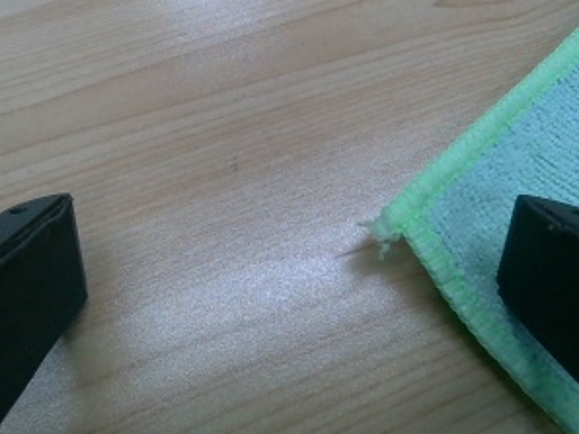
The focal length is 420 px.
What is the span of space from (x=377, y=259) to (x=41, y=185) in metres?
0.084

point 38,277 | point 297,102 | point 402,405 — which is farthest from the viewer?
point 297,102

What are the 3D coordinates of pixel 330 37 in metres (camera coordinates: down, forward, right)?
(-0.053, 0.127, 0.012)

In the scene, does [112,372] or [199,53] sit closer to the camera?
[112,372]

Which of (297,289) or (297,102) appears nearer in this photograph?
(297,289)

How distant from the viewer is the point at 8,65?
115 mm

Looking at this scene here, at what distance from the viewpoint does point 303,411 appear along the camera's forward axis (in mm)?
86

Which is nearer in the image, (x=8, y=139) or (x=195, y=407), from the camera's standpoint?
(x=195, y=407)

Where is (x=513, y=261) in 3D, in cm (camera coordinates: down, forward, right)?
(0.9, 8.3, 4.2)

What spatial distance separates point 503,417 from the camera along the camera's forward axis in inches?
3.51

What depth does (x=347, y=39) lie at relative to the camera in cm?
12.7

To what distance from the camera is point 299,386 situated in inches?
3.46

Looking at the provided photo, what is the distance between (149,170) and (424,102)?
77 mm

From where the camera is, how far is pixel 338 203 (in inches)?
4.14

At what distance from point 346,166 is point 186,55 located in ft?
0.186

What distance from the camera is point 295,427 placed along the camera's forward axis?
85 mm

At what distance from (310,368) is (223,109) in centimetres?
6.9

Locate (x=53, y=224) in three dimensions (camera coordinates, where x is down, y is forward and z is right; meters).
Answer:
(0.001, 0.071, -0.041)

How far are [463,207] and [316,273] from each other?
0.116 feet

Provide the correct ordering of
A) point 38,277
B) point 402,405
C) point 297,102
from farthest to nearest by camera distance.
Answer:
point 297,102
point 402,405
point 38,277

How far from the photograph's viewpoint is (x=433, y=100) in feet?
0.394

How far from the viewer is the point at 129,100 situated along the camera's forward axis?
11.3cm

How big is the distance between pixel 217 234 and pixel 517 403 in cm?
7.2
